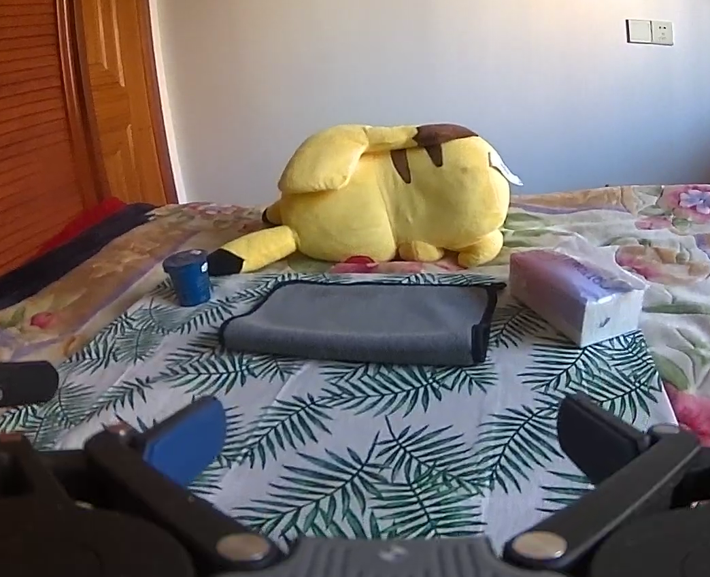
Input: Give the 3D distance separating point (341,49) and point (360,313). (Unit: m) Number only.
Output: 1.424
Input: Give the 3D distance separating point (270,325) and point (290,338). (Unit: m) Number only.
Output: 0.047
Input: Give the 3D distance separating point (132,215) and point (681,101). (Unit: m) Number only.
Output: 1.735
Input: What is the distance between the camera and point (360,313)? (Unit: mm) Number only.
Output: 601
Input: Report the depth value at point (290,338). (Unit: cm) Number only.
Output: 54.1
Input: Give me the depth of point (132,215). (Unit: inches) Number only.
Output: 42.8
